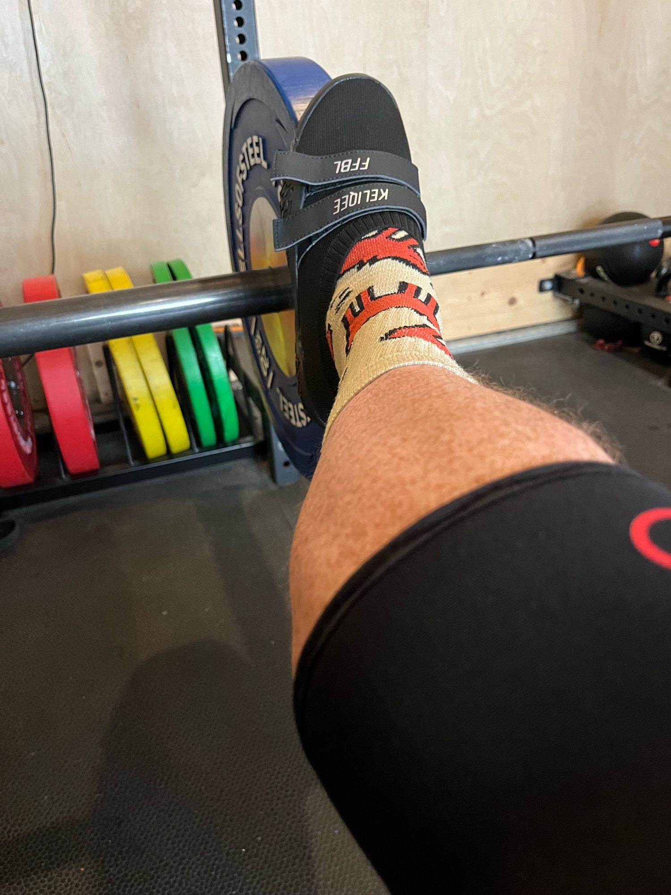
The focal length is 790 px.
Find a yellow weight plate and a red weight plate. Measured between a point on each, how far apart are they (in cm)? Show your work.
Yellow weight plate: at (132, 381), depth ≈ 179.3 cm
Red weight plate: at (64, 391), depth ≈ 171.0 cm
Gap in the image plane ≈ 12.9 cm
Depth gap = 179.3 - 171.0 = 8.3 cm
Total distance = √(gap in the image plane² + depth gap²) = √(12.9² + 8.3²) = 15.3 cm
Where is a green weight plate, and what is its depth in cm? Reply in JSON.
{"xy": [190, 370], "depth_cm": 180.8}
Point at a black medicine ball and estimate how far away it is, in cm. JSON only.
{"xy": [624, 257], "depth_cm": 225.7}
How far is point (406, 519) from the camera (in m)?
0.698
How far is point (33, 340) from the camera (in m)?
1.216
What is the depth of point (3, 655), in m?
1.489
